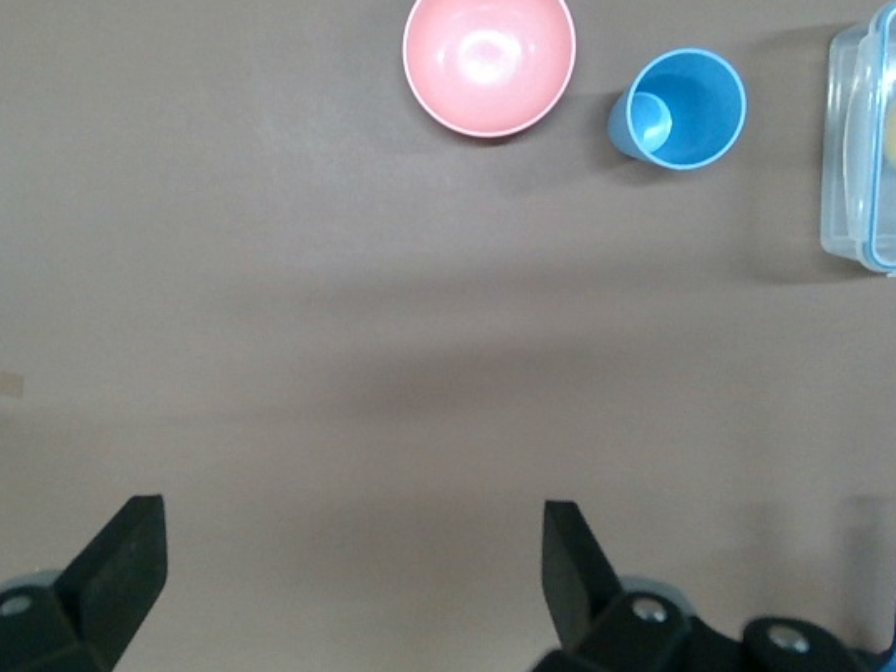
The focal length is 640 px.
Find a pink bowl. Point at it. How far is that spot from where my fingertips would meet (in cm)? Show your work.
Where the fingertips would meet: pixel (360, 513), depth ≈ 16.4 cm
Pink bowl: pixel (488, 43), depth ≈ 54.2 cm
Forward = object depth - fingertip depth = 54.2 - 16.4 = 37.8 cm
Right of the fingertips ≈ 8.4 cm
Down from the fingertips ≈ -25.9 cm
Straight-line distance = √(forward² + right² + down²) = √(37.8² + 8.4² + (-25.9)²) = 46.6 cm
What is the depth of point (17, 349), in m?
0.612
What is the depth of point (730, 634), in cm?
61.3
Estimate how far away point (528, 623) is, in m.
0.623
